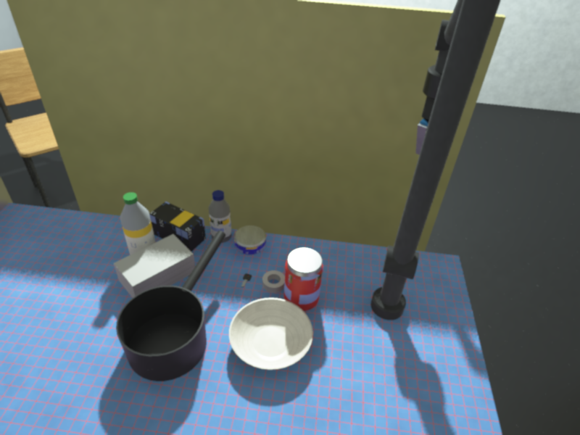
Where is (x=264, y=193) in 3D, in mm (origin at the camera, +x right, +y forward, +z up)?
(-90, 1508, 82)

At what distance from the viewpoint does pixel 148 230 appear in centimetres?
104.8

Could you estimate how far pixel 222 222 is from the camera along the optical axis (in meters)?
1.126

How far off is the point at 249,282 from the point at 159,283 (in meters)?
0.213

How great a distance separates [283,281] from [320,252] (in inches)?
6.26

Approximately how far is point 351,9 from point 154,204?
37.68 inches

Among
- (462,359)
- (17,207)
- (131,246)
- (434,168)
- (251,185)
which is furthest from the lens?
(251,185)

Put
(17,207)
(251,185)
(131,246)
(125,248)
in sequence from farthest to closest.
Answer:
(251,185) → (17,207) → (125,248) → (131,246)

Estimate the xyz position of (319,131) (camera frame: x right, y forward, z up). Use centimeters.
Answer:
(9.0, 132.6, 26.3)

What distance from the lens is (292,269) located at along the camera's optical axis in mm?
931

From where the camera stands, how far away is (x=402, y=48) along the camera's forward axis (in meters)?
1.140

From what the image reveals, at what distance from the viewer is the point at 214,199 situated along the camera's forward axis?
1089mm

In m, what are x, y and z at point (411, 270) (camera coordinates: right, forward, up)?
(0.251, 0.895, -0.109)

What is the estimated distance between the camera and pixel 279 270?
1.102 m

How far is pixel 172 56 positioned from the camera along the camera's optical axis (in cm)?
123.1

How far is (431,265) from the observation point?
113.9cm

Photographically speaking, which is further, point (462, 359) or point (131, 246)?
point (131, 246)

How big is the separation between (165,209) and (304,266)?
43.9 centimetres

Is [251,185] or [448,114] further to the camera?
[251,185]

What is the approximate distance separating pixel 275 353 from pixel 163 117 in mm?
834

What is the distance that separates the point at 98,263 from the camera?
1.093 metres

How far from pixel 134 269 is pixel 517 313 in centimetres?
196.2
